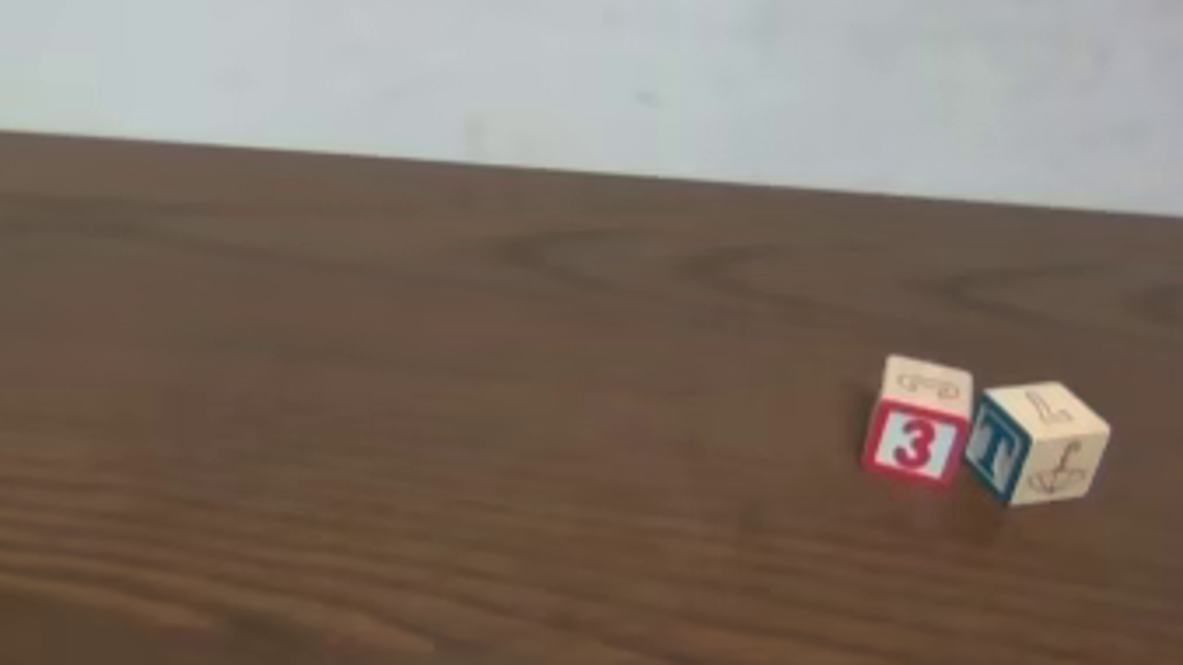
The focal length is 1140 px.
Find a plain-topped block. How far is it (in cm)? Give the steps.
Pixel: (1037, 446)
Edge pixels: (1031, 387), (1044, 502)
Size in the image = √((1044 - 1031)² + (502 - 387)²) = 116 px
True size ≈ 4.0 cm
Distance from the camera = focal length · true size / size in the image = 1140 · 4.0 / 116 = 39.3 cm
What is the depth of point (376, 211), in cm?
57.9
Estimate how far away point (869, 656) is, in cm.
32.9
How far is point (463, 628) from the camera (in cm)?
33.6
